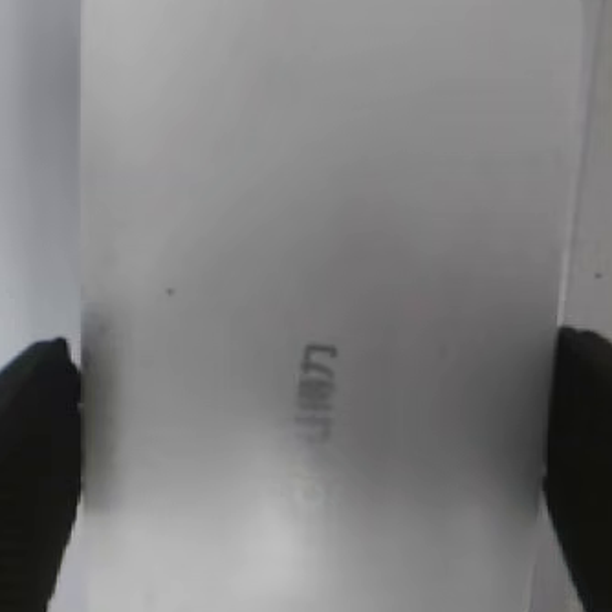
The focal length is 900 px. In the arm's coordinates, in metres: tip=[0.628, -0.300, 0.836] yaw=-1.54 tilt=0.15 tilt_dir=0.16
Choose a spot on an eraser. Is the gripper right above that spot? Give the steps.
Eraser: at (325, 279)
Spot straight below the gripper: (310, 397)
Gap right in the picture: about 0.002 m
Gap up in the picture: about 0.021 m
Picture right, in the arm's axes = (cos(yaw), sin(yaw)) = (cos(-1.54), sin(-1.54)) = (0.031, -1.000)
Picture up, in the arm's axes = (-sin(yaw), cos(yaw)) = (1.000, 0.031)
Move = gap right * picture right + gap up * picture up = 0.002 * (0.031, -1.000) + 0.021 * (1.000, 0.031) = (0.021, -0.001) m
New position = tip + move = (0.628, -0.300) + (0.021, -0.001) = (0.649, -0.301) m
Length of the move = sqrt(0.021^2 + (-0.001)^2) = 0.021 m
Lined up (within 0.02 m)? 0.021 >= 0.02, so no
